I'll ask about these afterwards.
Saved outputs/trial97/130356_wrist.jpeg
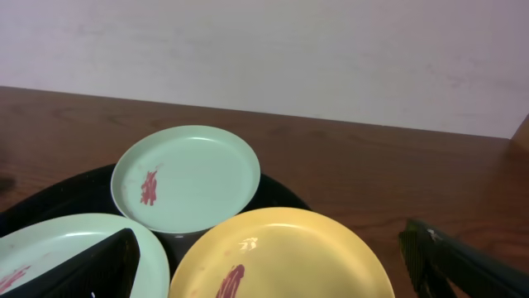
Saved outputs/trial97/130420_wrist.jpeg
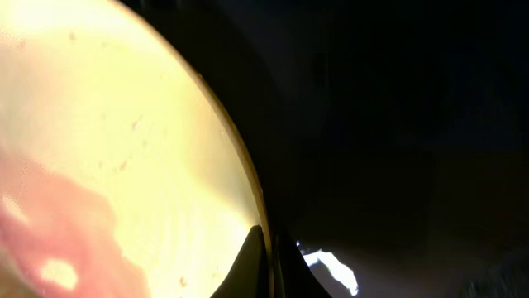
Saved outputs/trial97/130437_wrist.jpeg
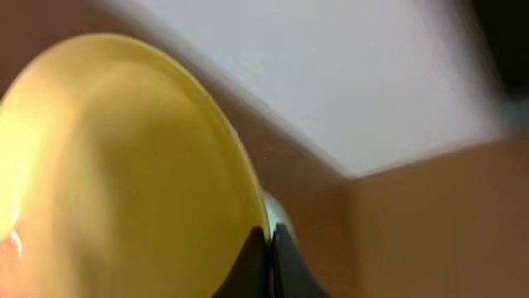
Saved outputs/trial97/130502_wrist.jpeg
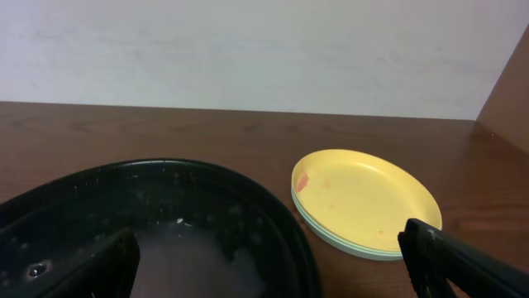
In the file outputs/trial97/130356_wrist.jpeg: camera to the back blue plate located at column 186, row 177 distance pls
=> About 35.7 centimeters
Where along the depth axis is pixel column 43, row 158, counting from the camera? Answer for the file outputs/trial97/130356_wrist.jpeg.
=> About 39.7 centimeters
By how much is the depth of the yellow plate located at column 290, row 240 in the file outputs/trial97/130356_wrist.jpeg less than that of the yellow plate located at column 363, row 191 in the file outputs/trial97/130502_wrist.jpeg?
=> 9.0 centimeters
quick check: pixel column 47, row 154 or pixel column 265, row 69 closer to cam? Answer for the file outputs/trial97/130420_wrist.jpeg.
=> Pixel column 265, row 69
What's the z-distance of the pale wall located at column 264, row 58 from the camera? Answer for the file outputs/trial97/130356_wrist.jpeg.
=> About 56.0 centimeters
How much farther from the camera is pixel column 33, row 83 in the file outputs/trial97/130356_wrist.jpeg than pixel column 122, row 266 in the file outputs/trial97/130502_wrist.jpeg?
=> 51.8 centimeters
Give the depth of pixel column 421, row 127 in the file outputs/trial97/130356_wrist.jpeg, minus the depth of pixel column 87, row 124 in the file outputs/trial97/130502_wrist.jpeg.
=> 11.2 centimeters
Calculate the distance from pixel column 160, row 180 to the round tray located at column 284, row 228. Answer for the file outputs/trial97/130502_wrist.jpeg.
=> About 18.5 centimeters
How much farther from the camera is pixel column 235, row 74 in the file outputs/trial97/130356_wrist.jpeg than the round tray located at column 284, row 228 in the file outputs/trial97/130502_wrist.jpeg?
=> 27.9 centimeters
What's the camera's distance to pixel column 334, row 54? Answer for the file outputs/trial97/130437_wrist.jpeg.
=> About 48.3 centimeters
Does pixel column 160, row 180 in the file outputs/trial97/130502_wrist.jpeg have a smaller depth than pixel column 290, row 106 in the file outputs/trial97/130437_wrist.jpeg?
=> Yep
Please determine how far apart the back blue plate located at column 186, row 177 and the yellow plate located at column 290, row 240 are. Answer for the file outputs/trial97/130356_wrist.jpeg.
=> About 16.0 centimeters
